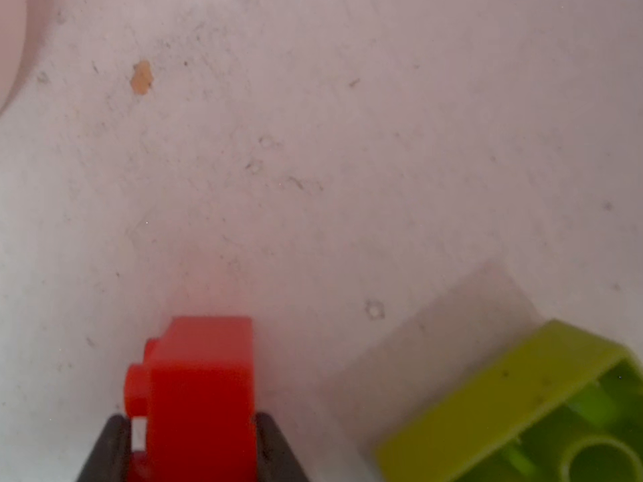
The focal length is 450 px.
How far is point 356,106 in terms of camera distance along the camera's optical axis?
0.365 ft

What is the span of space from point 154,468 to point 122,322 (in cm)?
4.0

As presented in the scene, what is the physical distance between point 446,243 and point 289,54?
0.055 metres

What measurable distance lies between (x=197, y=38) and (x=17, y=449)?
0.109 meters

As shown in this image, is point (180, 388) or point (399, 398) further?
point (399, 398)

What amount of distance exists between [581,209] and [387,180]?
0.135 feet

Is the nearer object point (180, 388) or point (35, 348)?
point (180, 388)

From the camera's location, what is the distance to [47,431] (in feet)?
0.349

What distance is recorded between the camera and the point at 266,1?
0.105 metres

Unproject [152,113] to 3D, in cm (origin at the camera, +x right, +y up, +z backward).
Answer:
(-4.1, 2.9, -10.3)

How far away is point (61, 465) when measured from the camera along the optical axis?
10.8cm

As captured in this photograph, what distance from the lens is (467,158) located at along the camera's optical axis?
0.116m

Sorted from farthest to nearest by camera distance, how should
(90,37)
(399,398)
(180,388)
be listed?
(399,398), (90,37), (180,388)

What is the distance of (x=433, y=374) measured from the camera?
120 millimetres

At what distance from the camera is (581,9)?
117mm

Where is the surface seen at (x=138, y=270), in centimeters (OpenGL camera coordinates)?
(-4.5, -0.7, -10.6)

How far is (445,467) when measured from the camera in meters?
0.102

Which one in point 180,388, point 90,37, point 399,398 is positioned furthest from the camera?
point 399,398

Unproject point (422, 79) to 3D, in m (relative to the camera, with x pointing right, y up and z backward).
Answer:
(0.022, 0.036, -0.113)

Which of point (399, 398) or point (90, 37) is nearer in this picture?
point (90, 37)

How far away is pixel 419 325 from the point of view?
0.118 m

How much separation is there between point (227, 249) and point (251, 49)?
46 millimetres

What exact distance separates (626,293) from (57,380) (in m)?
0.133
